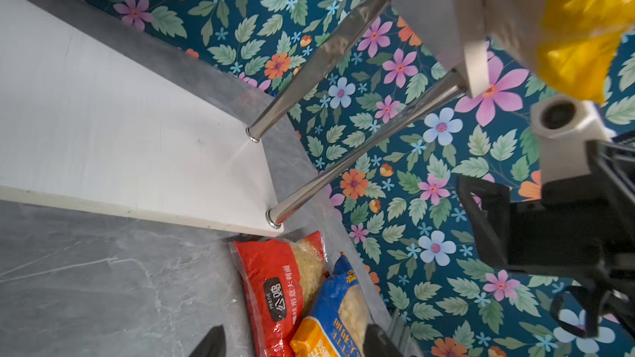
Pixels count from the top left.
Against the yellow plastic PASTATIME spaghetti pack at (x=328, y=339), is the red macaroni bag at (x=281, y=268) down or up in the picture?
Up.

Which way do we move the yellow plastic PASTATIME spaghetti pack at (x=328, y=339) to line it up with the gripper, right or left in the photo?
Left.

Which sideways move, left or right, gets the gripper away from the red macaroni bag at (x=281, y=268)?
Right.

